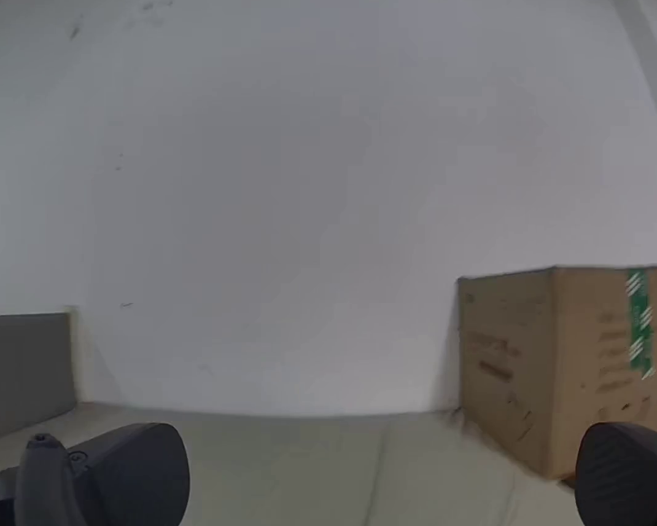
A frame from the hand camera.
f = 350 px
> Of the two, pixel (145, 134) and pixel (578, 326), which is closest to the camera?
A: pixel (145, 134)
B: pixel (578, 326)
B
> What distance is pixel (368, 47) from the camera at?
A: 0.66 m
B: 1.29 m
C: 2.51 m
D: 4.88 m
B
> Pixel (368, 47) from pixel (543, 169), distance?
A: 0.53 m
B: 1.56 m
C: 0.91 m
C
> Camera-to-pixel (447, 403) range?
A: 2.44 m
B: 1.18 m
C: 0.57 m
B
